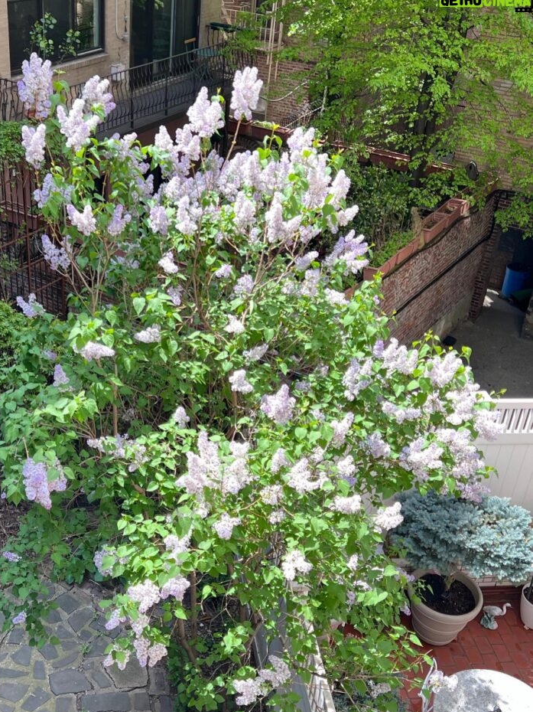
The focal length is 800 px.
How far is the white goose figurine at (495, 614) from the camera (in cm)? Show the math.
Opposite edges: (507, 602), (490, 630)
True size ≈ 33.8 cm
Size in pixels = √((507 - 490)² + (630 - 602)²) = 33 px
Depth = focal length × true size / size in pixels = 800 × 33.8 / 33 = 819.4 cm
